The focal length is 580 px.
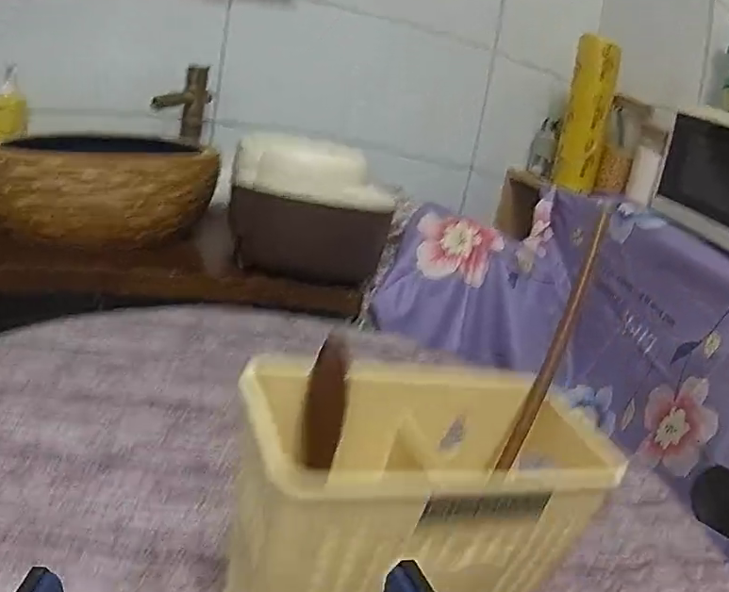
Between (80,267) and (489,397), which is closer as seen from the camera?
(489,397)

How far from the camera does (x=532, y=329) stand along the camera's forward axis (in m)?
0.912

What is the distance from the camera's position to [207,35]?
1.059 m

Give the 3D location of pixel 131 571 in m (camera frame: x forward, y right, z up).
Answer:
(0.271, -0.124, -0.149)

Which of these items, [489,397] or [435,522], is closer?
[435,522]

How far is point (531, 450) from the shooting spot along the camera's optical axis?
0.253 meters

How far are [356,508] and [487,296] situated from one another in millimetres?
730

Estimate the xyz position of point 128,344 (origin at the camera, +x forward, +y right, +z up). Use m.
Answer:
(0.514, -0.222, -0.042)

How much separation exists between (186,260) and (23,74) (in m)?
0.598

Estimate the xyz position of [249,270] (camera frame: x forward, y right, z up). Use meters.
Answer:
(0.803, -0.159, 0.038)

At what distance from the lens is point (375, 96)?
1217 mm

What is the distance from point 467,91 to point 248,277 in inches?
30.82

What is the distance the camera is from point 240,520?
8.14 inches

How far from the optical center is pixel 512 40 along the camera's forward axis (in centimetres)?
126.2

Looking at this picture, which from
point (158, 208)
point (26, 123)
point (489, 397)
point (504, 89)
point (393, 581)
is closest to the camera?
point (393, 581)

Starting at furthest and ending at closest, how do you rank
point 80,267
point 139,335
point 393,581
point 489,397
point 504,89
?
1. point 504,89
2. point 80,267
3. point 139,335
4. point 489,397
5. point 393,581

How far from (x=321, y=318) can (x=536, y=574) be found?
0.649 m

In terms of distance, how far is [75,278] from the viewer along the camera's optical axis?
27.22 inches

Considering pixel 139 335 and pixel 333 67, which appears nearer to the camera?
pixel 139 335

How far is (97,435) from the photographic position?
37.4cm

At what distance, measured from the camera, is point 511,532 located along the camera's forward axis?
0.630 feet

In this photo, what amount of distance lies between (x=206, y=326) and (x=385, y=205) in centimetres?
32.8

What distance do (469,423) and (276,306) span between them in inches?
22.84
